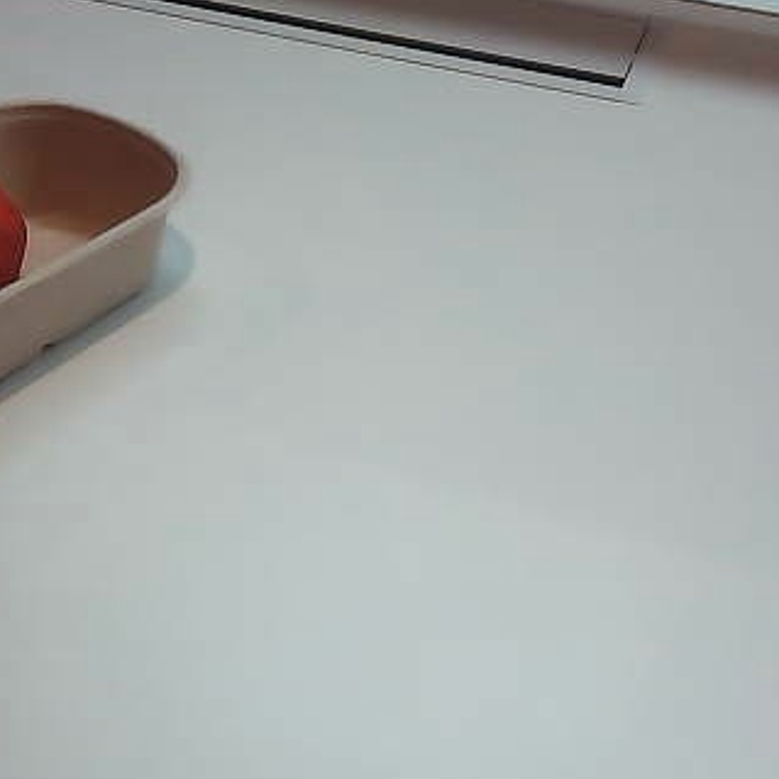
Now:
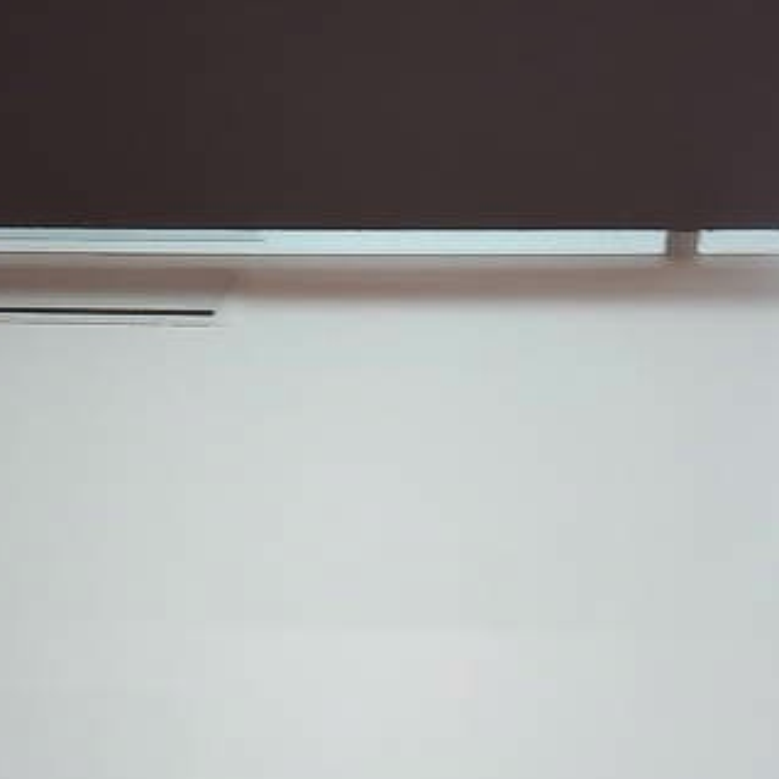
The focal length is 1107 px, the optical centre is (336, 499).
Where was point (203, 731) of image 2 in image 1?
[615, 683]
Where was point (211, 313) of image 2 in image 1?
[620, 83]
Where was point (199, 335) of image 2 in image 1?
[607, 116]
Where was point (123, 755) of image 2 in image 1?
[532, 693]
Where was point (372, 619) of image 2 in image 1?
out of view
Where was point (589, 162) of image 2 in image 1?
out of view
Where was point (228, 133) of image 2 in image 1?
out of view
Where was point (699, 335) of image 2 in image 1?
out of view
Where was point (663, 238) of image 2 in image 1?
out of view
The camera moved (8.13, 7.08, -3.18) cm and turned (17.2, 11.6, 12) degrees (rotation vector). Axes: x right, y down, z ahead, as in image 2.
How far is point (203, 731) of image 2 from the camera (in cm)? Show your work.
Match in image 1: (615, 683)
Lens distortion: small
With the camera's turn undone = (615, 683) rotated by (-17.2, -11.6, -12) degrees = (470, 994)
Parallax in x = 470 − 203 = 267 px
Pixels from centre = 470 − 336 = 134 px
Depth = (focal length × move right − pixels from centre × move ahead) ÷ parallax = (1107 × 8.13 − 134 × (-3.18)) ÷ 267 = (8999.91 − (-426.12)) ÷ 267 = 9426.03 ÷ 267 = 35.3 cm
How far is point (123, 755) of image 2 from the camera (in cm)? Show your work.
Match in image 1: (532, 693)
Lens distortion: small
With the camera's turn undone = (532, 693) rotated by (-17.2, -11.6, -12) degrees = (390, 1030)
Parallax in y = 1030 − 755 = 275 px
Pixels from centre = 1030 − 499 = 531 px
Depth = (focal length × move down − pixels from centre × move ahead) ÷ parallax = (1107 × 7.08 − 531 × (-3.18)) ÷ 275 = (7837.56 − (-1688.58)) ÷ 275 = 9526.14 ÷ 275 = 34.6 cm
